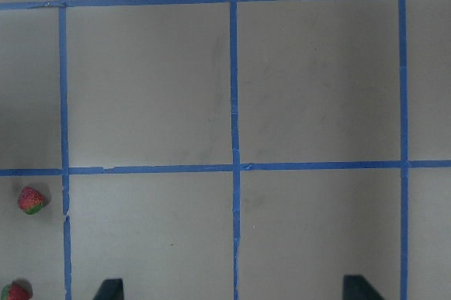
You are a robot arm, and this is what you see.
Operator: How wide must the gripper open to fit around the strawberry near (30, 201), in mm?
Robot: The true width of the strawberry near (30, 201) is 32 mm.
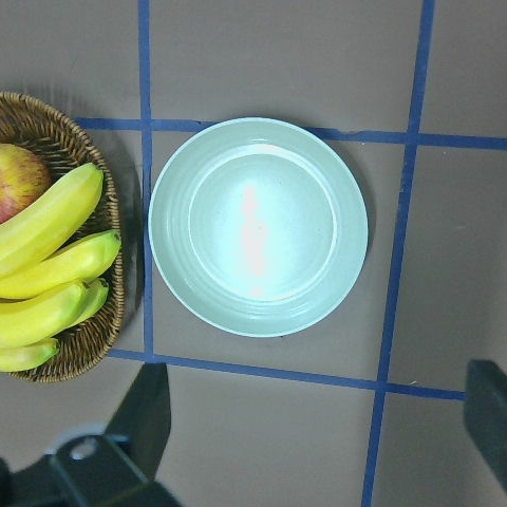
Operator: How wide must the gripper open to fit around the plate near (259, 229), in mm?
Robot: The true width of the plate near (259, 229) is 194 mm.
